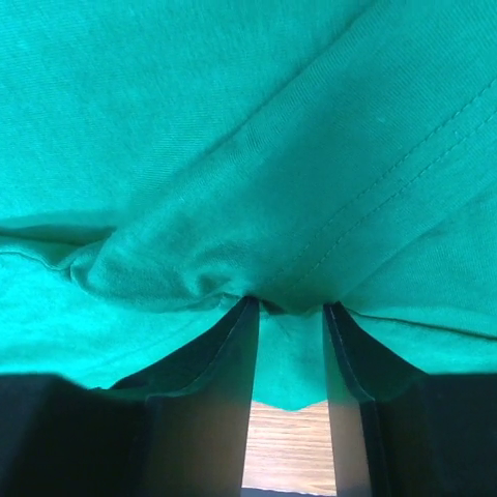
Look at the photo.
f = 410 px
From the viewpoint of this photo, the green cloth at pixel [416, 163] is 112 millimeters away.
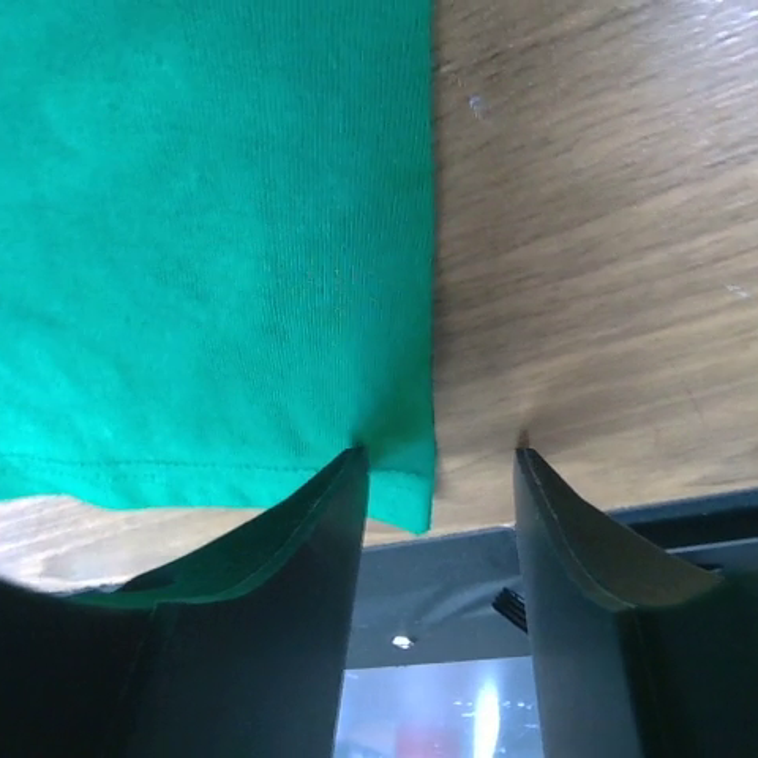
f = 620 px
From the viewpoint of this photo, the green cloth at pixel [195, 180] is 94 millimeters away.
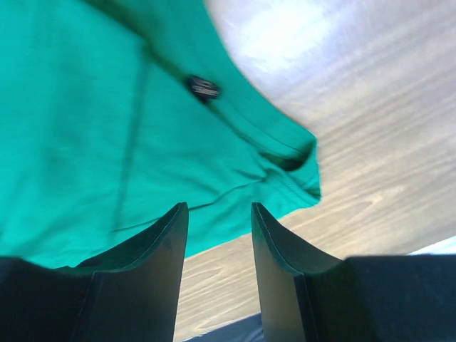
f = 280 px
From the viewpoint of this photo, the green cloth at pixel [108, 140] is 169 millimeters away.
